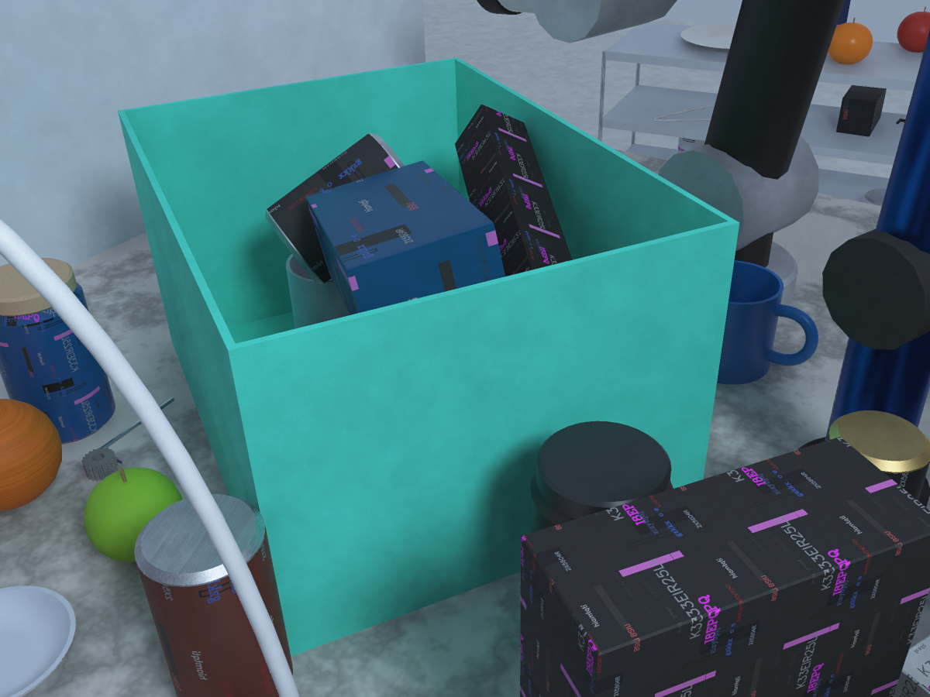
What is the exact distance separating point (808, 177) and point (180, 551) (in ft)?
2.110

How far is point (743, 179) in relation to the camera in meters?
0.801

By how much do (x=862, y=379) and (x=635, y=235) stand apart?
0.174m

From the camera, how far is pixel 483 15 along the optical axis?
526.4cm

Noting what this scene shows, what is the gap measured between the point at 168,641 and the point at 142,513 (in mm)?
136

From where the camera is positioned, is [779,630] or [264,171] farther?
[264,171]

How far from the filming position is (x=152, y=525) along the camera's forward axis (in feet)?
1.595

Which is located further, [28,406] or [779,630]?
[28,406]

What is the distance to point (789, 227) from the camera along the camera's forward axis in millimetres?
1036

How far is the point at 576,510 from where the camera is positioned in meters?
0.461

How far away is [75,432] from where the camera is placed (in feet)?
2.418

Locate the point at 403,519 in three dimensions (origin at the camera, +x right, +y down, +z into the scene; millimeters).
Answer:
(-36, 100, 547)

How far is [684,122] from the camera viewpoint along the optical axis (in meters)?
1.968

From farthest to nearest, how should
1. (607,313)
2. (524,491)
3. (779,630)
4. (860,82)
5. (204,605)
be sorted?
(860,82) → (524,491) → (607,313) → (204,605) → (779,630)

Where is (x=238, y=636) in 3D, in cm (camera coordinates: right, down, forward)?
(-11.7, 14.9, 48.4)

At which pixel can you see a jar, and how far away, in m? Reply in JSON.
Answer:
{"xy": [50, 358], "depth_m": 0.699}

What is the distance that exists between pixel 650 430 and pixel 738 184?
296mm

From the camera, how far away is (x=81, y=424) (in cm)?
73.7

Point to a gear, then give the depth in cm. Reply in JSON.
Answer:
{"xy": [100, 464], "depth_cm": 70.1}
